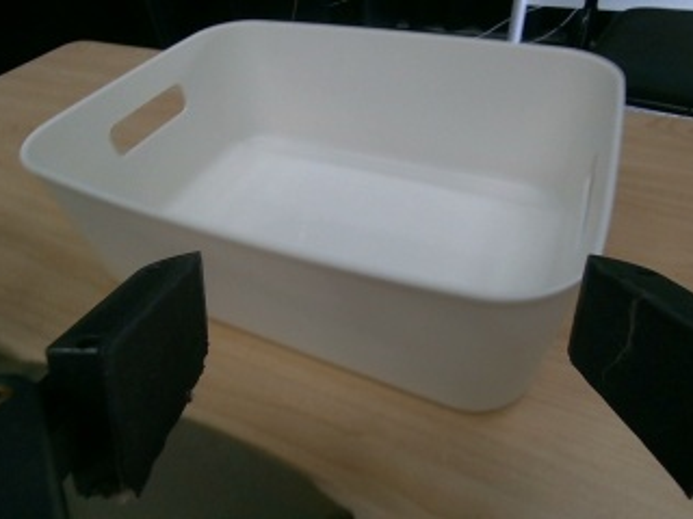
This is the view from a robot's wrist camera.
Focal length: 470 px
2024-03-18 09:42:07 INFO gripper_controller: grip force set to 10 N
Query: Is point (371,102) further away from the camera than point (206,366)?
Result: yes
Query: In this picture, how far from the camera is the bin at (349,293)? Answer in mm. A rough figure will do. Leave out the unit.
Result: 176
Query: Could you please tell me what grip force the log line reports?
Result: 10 N
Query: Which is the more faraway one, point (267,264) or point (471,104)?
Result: point (471,104)
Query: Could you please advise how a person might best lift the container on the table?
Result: By the handle cutouts, using both hands.
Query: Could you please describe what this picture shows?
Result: An empty white plastic bin with handle cutouts sits on a light wood-grain table, with dark gripper fingers visible on either side.
